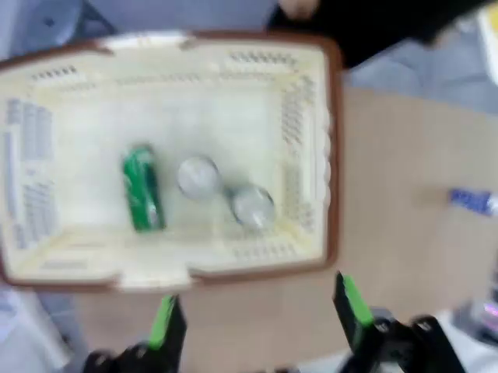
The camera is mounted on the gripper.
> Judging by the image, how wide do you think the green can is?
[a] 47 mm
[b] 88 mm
a
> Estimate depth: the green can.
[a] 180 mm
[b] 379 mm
b
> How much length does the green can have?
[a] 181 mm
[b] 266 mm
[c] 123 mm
c
